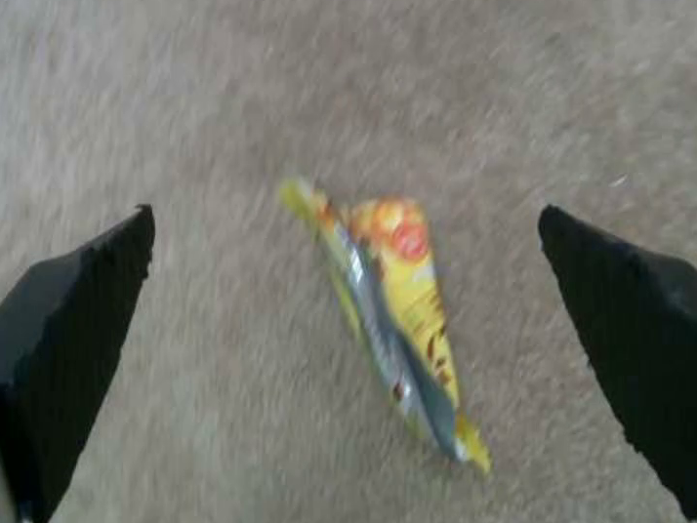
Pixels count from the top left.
Input: What is the depth value of the surface at <641, 346>? No need to be exact. Use a full sentence.
Output: The scene depth at the surface at <641, 346> is 10 centimeters.
Input: Need the farther of the surface at <677, 474> and the wrapper at <392, 316> from the camera. Use a full sentence.
Output: Checking the surface at <677, 474> against the wrapper at <392, 316>, the farther from the camera turns out to be the wrapper at <392, 316>.
Input: Could you estimate how far the surface at <250, 25> is from the camera? No need to be exact. Use a full sentence.
Output: The surface at <250, 25> lies at roughly 24 centimeters from the camera.
Input: Find the depth of the surface at <390, 291>. No need to be exact. Use a full sentence.
Output: In this image, the depth of the surface at <390, 291> is roughly 19 centimeters.
Input: Say the depth of the surface at <134, 181>. No need to be exact. Use a full sentence.
Output: From the lens, the surface at <134, 181> is about 21 centimeters away.
Input: how far away is the surface at <352, 208> from the camera in this shot
No need to be exact. Use a full sentence.
Output: By my estimate, the surface at <352, 208> is 20 centimeters from the camera.
